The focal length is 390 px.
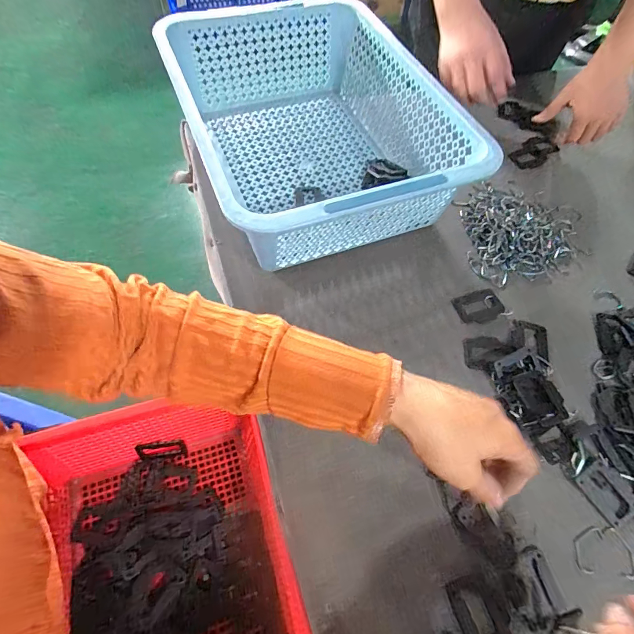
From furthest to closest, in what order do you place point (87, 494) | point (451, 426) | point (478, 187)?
point (478, 187) → point (87, 494) → point (451, 426)

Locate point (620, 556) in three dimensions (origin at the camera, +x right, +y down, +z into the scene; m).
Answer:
(0.253, 0.199, 0.330)

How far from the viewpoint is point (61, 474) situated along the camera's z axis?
0.410 metres

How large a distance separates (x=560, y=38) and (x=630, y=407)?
2.362ft

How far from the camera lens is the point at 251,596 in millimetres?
401

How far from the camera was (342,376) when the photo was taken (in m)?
0.251

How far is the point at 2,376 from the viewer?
0.714ft

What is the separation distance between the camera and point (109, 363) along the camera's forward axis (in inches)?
10.28

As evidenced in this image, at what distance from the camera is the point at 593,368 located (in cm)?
41.2

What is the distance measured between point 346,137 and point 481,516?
0.513 meters

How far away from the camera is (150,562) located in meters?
0.402

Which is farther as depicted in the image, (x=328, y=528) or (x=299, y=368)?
(x=328, y=528)

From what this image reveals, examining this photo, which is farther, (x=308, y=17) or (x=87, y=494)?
(x=308, y=17)

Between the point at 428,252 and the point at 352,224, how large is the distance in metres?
0.124

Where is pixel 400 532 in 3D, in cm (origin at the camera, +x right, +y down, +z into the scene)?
(7.0, 18.0, 33.1)

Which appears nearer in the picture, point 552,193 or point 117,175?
point 552,193

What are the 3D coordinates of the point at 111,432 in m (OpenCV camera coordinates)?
(-0.202, 0.113, 0.387)

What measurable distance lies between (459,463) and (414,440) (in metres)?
0.032

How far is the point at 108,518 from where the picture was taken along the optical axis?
0.419 meters

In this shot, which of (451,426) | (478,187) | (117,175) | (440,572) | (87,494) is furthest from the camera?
(117,175)

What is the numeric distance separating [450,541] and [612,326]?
0.307 meters

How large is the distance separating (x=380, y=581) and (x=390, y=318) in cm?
24.1

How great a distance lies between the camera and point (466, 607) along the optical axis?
30.7 centimetres
